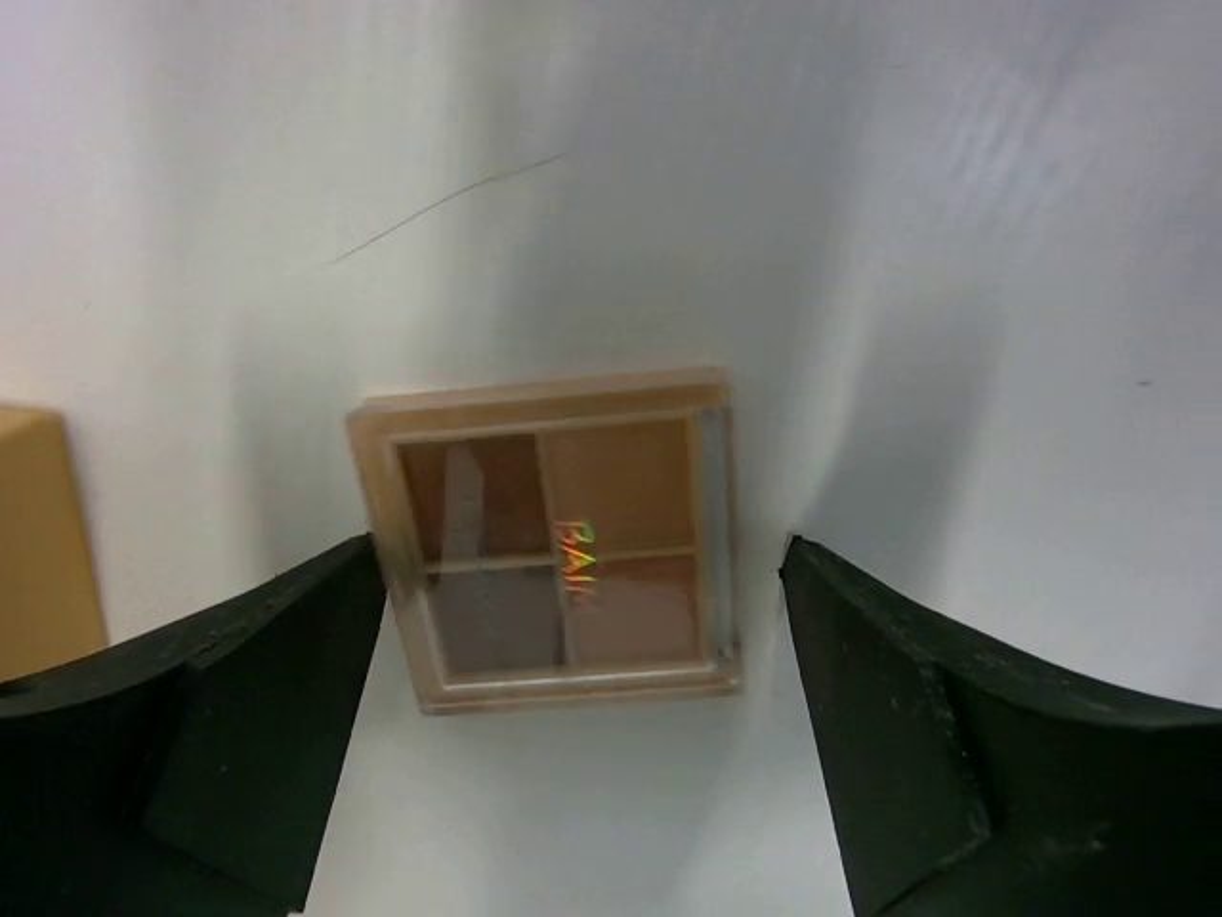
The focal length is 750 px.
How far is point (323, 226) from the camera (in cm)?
12.5
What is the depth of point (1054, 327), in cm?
13.0
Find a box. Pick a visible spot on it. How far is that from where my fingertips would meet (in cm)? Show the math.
Where the fingertips would meet: at (584, 552), depth ≈ 14.9 cm
Box: at (548, 516), depth ≈ 14.4 cm
Forward = object depth - fingertip depth = 14.4 - 14.9 = -0.5 cm
Right of the fingertips ≈ -0.7 cm
Down from the fingertips ≈ -0.7 cm
Straight-line distance = √(forward² + right² + down²) = √((-0.5)² + (-0.7)² + (-0.7)²) = 1.1 cm
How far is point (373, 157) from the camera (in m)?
0.121
